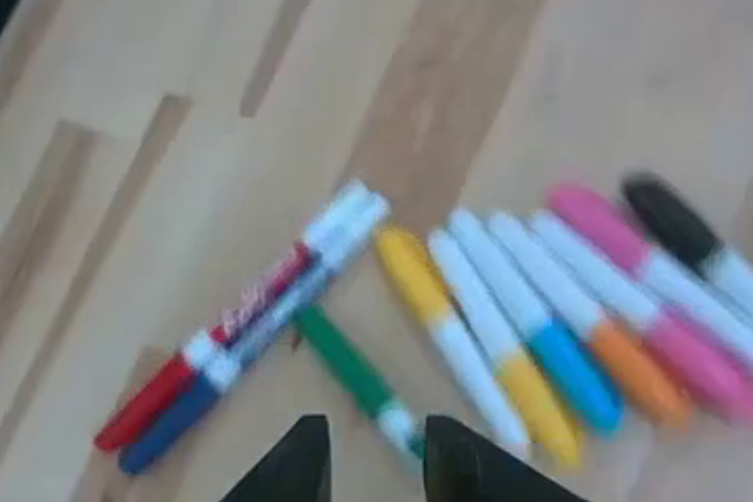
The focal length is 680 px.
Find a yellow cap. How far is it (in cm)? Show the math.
Location: (403, 255)
Endpoints: (385, 226), (440, 318)
Size in pixels = sqrt((440 - 385)^2 + (318 - 226)^2) = 107 px
True size ≈ 3.9 cm
Distance from the camera = focal length * true size / size in pixels = 680 * 3.9 / 107 = 24.8 cm
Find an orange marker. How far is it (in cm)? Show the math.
Location: (651, 389)
Endpoints: (491, 217), (683, 422)
Size in pixels = sqrt((683 - 491)^2 + (422 - 217)^2) = 281 px
True size ≈ 8.9 cm
Distance from the camera = focal length * true size / size in pixels = 680 * 8.9 / 281 = 21.5 cm
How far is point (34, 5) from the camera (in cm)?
31.7
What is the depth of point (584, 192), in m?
0.23
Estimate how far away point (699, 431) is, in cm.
20.9
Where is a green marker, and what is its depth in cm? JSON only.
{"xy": [330, 341], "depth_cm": 23.6}
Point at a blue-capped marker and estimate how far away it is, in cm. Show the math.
Location: (590, 393)
Endpoints: (450, 219), (617, 427)
Size in pixels = sqrt((617 - 450)^2 + (427 - 219)^2) = 267 px
True size ≈ 8.7 cm
Distance from the camera = focal length * true size / size in pixels = 680 * 8.7 / 267 = 22.2 cm
